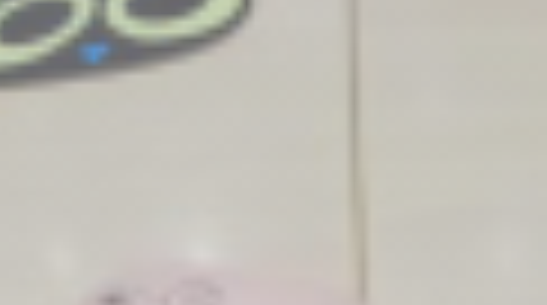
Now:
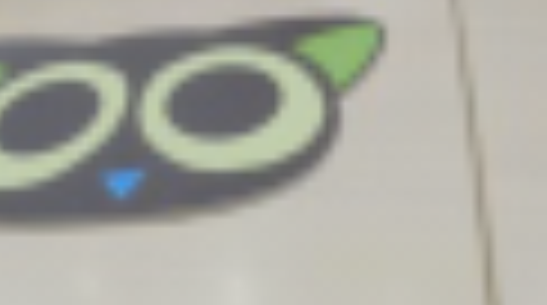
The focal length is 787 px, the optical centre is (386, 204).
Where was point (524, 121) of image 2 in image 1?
out of view
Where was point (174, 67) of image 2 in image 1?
out of view
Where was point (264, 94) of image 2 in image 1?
out of view
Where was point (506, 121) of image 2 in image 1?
out of view
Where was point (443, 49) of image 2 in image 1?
out of view
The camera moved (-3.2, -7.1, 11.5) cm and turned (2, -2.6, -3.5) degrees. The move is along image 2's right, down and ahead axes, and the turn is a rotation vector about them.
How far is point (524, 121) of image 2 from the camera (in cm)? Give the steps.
Match in image 1: out of view, so can't triangulate
Depth by eye ≈ 36.0 cm
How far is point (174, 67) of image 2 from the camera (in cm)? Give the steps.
Match in image 1: out of view, so can't triangulate
Depth by eye ≈ 39.1 cm
